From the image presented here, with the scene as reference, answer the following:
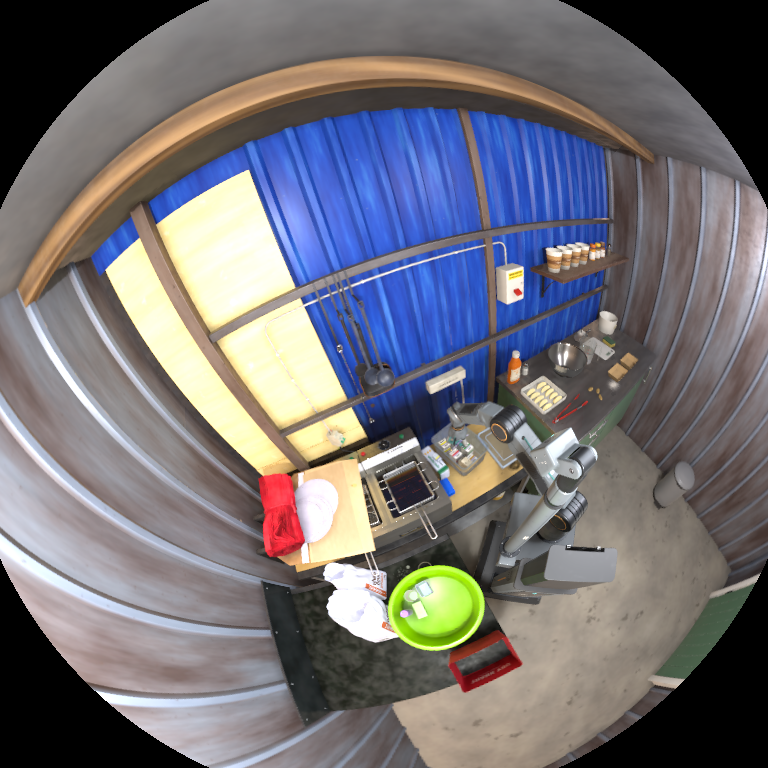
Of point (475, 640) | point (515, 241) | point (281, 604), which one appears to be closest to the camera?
point (475, 640)

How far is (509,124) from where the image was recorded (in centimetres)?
59.8

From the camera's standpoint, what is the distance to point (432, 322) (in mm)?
1092

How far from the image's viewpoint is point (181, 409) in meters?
0.839

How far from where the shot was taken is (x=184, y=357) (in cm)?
75.0

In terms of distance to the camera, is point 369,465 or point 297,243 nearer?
point 297,243

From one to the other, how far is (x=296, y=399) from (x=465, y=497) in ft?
3.067

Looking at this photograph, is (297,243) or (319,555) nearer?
(297,243)

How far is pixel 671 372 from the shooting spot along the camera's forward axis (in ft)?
3.281

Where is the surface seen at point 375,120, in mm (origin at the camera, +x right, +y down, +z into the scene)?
(-29, -890, 526)

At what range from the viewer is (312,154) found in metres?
0.553

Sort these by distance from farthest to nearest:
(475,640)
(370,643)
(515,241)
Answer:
1. (515,241)
2. (370,643)
3. (475,640)

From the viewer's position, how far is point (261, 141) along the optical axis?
18.32 inches

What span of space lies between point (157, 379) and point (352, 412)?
0.900 metres

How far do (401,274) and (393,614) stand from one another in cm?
129.7

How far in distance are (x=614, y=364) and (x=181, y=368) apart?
2346 mm

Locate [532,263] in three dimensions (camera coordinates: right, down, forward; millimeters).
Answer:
(785, -637, 1081)

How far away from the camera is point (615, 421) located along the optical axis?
145.1 cm

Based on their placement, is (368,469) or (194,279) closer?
(194,279)

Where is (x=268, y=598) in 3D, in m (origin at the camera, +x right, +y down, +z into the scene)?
(-0.474, 0.880, 0.702)

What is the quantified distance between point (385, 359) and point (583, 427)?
1.060m

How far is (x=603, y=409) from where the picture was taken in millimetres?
1015

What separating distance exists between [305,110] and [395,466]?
4.661 ft
